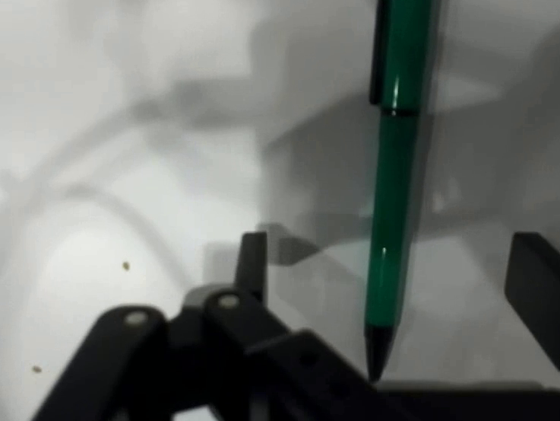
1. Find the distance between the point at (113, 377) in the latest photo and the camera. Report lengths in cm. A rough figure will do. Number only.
10
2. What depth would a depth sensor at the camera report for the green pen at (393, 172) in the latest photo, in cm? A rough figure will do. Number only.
15
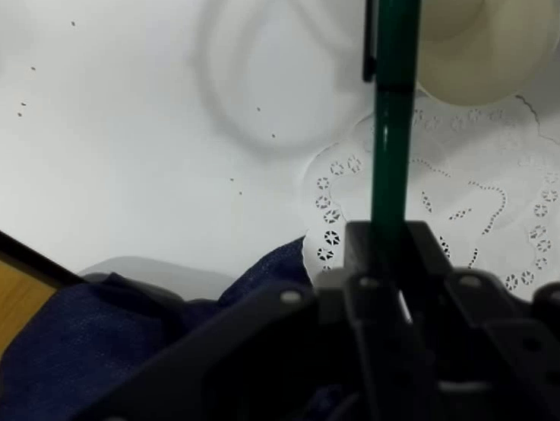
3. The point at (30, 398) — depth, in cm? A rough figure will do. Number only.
50
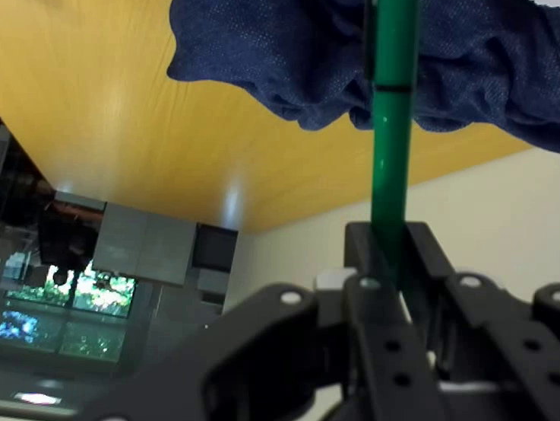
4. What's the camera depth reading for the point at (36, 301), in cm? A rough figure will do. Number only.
504
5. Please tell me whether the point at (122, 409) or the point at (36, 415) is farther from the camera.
point at (36, 415)
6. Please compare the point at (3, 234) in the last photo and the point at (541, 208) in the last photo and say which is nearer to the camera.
point at (541, 208) in the last photo
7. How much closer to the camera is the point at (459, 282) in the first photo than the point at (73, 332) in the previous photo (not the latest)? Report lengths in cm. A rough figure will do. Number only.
32
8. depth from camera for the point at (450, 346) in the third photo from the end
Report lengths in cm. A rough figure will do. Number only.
18
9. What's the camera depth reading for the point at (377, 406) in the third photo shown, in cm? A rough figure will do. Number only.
8
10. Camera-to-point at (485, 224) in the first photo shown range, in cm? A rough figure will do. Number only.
17
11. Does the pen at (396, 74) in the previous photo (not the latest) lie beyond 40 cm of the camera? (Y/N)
N
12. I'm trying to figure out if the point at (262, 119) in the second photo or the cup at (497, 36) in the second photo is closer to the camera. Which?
cup at (497, 36) in the second photo
